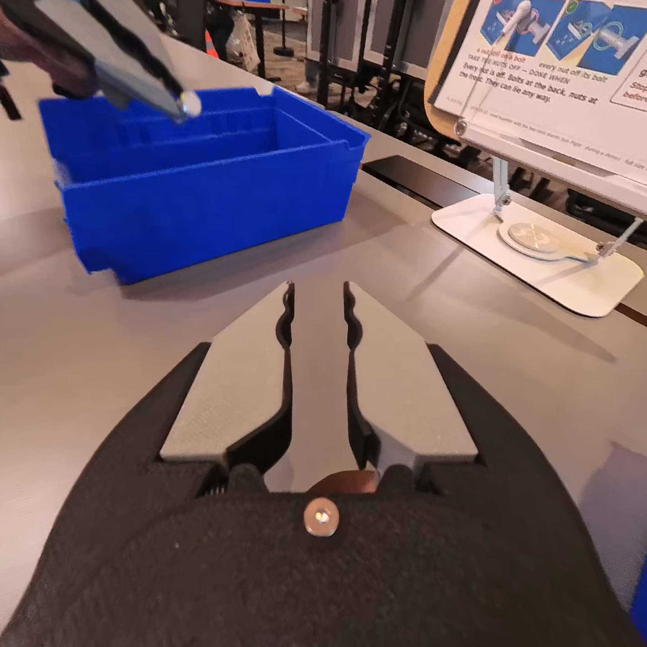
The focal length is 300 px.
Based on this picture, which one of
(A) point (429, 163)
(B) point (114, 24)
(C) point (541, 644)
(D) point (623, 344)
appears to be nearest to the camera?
(C) point (541, 644)

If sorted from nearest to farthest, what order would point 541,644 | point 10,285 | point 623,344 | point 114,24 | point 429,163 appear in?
point 541,644 < point 114,24 < point 10,285 < point 623,344 < point 429,163

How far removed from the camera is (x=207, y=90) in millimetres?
365

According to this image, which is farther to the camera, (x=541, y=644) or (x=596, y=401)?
(x=596, y=401)

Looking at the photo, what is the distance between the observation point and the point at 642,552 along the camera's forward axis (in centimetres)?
18.3

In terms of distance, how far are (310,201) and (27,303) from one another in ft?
0.917

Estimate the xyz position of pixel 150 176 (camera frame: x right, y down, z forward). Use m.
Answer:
(-0.126, -0.108, 0.211)

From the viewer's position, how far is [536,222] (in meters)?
0.424

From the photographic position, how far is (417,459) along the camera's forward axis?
64 millimetres

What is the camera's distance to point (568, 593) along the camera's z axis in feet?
0.151

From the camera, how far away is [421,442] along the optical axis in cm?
6.7

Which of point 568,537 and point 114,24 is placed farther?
point 114,24

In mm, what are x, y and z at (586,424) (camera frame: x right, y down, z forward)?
(202, 76, 233)

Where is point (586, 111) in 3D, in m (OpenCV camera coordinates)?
(0.210, -0.170, 0.234)

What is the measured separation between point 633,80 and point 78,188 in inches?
15.68

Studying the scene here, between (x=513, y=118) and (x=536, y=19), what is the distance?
71 mm

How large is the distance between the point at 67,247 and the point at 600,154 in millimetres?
499

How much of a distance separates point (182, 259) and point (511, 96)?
0.342 meters

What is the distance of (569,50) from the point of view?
0.231m

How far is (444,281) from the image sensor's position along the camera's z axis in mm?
327

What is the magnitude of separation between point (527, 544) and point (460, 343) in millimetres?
239

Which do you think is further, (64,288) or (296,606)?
(64,288)

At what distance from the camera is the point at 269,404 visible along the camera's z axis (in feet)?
0.245
